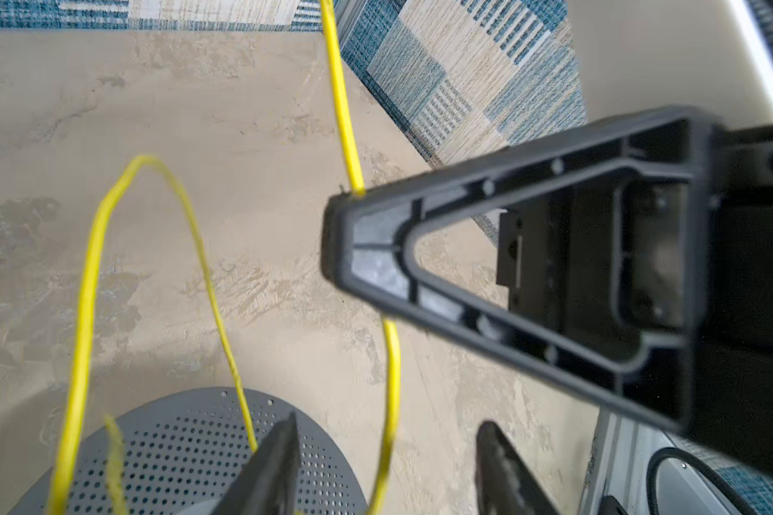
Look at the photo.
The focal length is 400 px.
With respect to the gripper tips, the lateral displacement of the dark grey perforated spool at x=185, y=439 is 111 millimetres to the left.
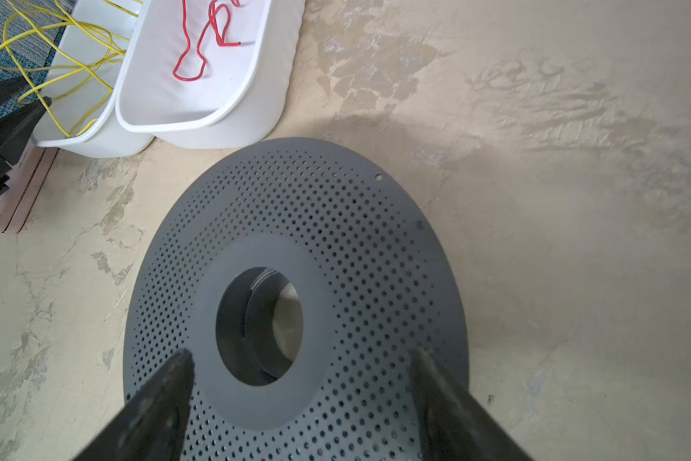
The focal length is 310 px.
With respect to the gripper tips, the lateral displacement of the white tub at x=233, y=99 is 46 millimetres to the left.
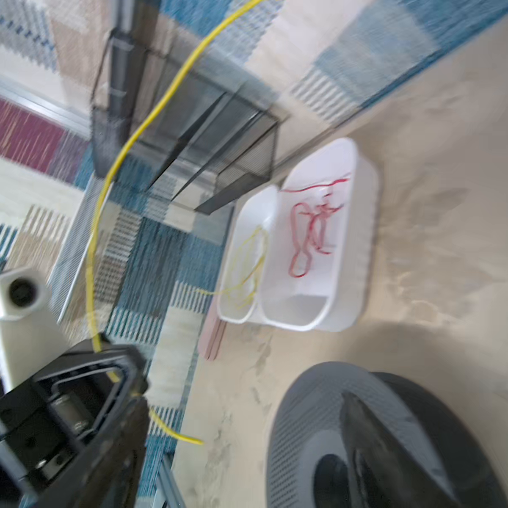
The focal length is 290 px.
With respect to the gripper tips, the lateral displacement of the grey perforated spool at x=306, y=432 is 64 millimetres to the right.
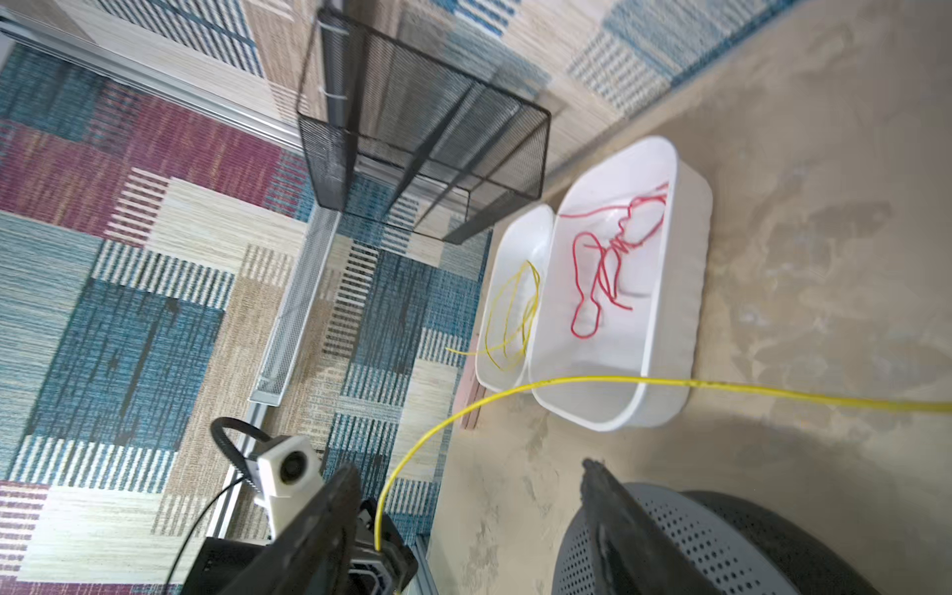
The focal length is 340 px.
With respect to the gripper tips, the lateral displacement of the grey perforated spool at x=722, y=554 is 130 millimetres to the right.
